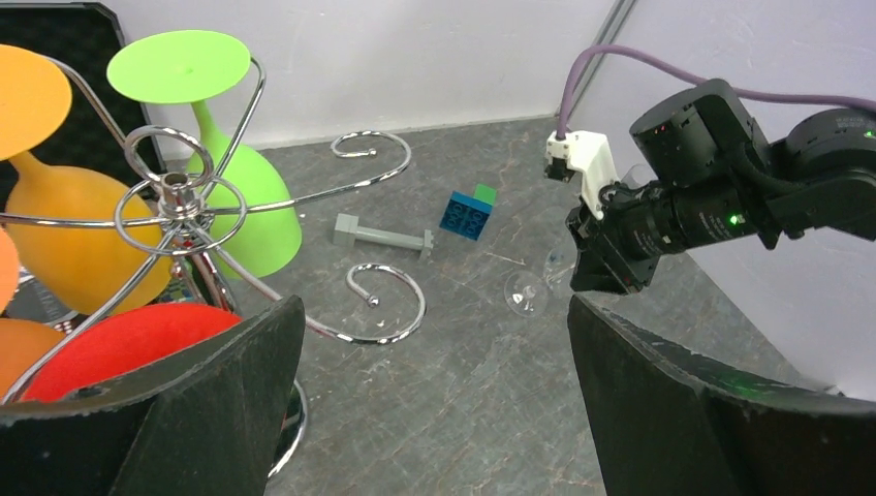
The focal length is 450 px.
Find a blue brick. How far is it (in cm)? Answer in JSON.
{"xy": [466, 214], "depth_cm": 66.9}
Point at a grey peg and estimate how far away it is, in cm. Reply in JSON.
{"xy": [348, 231], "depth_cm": 60.7}
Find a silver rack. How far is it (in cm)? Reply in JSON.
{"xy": [184, 219], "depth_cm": 20.8}
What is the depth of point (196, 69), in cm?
25.8
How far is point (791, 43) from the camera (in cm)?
66.2
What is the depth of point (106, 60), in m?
0.493
